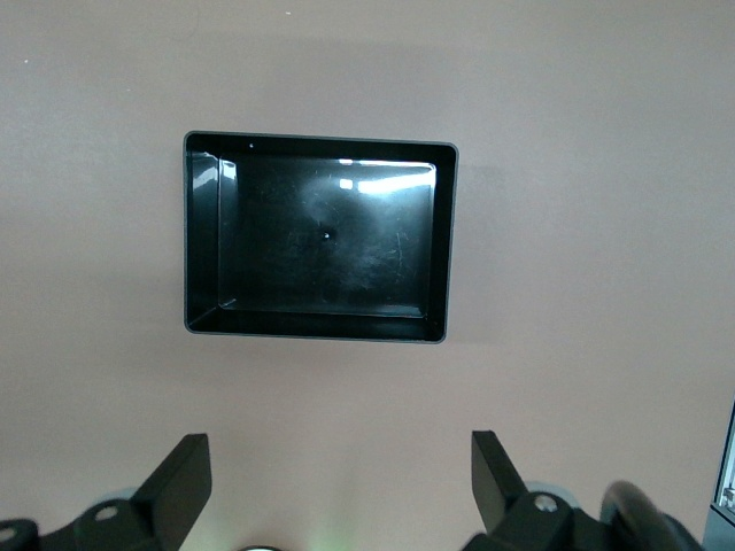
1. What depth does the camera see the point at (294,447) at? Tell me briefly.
Maybe 676 mm.
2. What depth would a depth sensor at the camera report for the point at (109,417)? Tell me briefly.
Estimated at 671 mm.
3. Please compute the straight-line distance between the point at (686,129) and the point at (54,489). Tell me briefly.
About 1078 mm apart.
